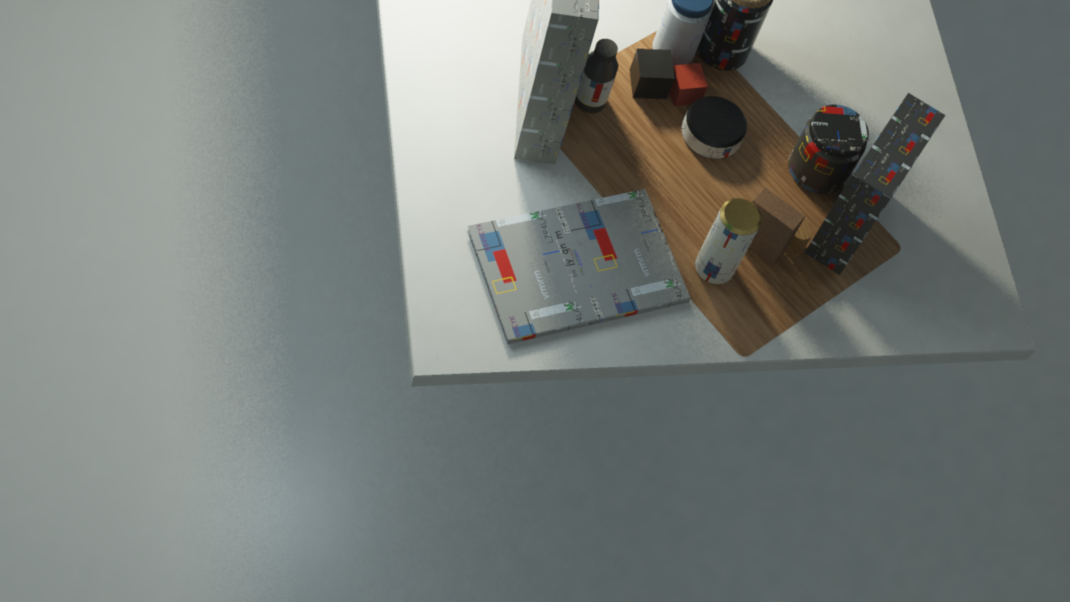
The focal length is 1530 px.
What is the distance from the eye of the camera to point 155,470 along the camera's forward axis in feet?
8.345

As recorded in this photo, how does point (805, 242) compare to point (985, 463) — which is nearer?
point (805, 242)

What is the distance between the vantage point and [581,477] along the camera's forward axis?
104.58 inches

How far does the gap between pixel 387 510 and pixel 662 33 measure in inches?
37.76

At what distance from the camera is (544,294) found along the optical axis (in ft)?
6.322

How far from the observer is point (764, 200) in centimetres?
194.7

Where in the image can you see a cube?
(651, 73)

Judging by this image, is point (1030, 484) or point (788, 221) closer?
point (788, 221)

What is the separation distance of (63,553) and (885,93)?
1.464m

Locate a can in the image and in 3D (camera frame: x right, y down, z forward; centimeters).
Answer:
(728, 241), at (23.9, -7.4, 189.1)

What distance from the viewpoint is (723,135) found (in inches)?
81.08

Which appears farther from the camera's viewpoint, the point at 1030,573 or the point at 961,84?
the point at 961,84

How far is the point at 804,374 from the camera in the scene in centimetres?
282.2

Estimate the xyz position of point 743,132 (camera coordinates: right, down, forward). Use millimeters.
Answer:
(282, -228, 2067)

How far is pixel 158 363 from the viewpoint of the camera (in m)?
2.635

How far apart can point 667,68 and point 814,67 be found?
0.800ft

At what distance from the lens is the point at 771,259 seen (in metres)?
2.003

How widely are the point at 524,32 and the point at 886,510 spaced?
1.156 metres

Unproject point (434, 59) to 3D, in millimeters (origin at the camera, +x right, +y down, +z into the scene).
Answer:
(-138, -329, 2089)
